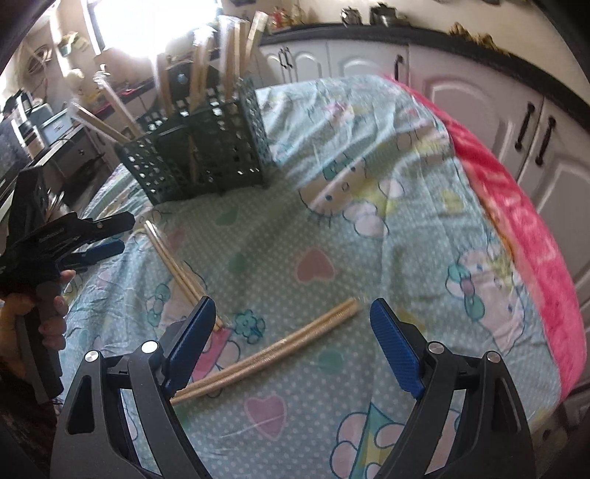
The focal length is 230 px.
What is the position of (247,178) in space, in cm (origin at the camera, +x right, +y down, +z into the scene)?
(-5.2, -7.2, 24.7)

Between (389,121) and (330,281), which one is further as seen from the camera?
(389,121)

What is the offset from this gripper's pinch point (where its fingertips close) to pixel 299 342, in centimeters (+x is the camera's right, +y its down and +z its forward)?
(0.3, 3.0, 1.1)

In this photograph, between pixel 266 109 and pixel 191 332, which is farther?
pixel 266 109

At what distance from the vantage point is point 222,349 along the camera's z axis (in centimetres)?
14.7

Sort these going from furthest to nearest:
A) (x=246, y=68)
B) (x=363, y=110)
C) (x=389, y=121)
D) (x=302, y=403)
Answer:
(x=363, y=110) > (x=389, y=121) > (x=246, y=68) > (x=302, y=403)

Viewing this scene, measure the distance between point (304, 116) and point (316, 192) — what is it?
21.5 centimetres

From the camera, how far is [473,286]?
5.35 inches

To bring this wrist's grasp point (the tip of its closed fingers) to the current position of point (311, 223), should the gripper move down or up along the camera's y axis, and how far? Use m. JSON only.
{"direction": "up", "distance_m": 0.053}

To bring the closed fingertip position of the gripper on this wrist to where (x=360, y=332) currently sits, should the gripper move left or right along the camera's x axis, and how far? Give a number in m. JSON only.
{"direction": "right", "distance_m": 0.044}

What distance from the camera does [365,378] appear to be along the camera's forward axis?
119 millimetres

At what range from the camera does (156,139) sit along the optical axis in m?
0.195

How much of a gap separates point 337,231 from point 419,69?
591mm

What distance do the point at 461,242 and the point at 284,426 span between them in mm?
201

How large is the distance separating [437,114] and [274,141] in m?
0.301

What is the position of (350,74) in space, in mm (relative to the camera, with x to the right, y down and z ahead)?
(212, -625, 654)

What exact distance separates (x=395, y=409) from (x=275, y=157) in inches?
11.76

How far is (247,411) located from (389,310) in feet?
0.365

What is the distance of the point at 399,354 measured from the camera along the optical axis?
0.076m

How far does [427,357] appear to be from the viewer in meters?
0.064

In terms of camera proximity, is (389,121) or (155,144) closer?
(155,144)

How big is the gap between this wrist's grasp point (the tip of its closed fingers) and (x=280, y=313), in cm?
3.4

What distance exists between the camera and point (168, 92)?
0.207 metres

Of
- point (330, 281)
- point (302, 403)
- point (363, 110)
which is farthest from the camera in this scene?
point (363, 110)

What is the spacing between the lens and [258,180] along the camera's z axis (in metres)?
0.250

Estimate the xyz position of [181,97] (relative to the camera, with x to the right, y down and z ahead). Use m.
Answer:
(-0.141, -0.183, 0.218)

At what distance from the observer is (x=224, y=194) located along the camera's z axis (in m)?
0.256
